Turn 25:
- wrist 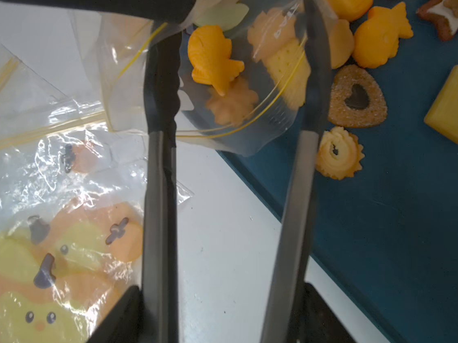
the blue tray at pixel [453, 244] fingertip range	22.8 cm
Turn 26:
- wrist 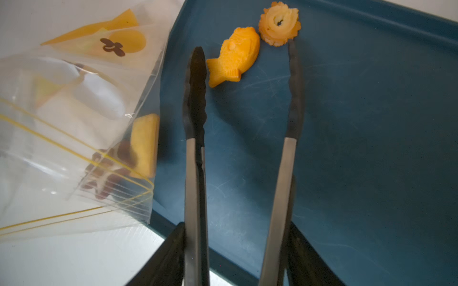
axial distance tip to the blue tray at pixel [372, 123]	7.3 cm
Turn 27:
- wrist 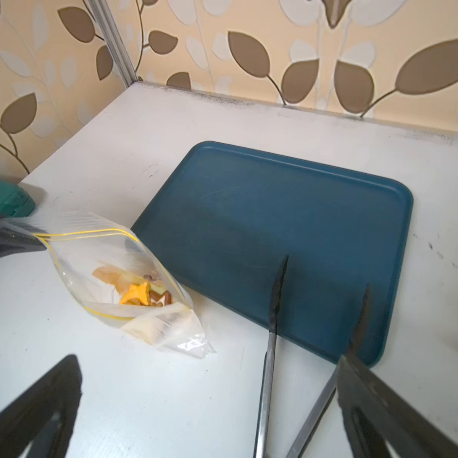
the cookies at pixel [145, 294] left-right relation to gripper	Left
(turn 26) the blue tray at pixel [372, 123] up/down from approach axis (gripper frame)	3.6 cm up
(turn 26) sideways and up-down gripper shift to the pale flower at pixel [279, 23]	4.5 cm to the right, then 11.3 cm up
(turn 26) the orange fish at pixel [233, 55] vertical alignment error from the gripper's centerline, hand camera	8.7 cm up
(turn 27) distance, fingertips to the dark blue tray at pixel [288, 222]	32.6 cm
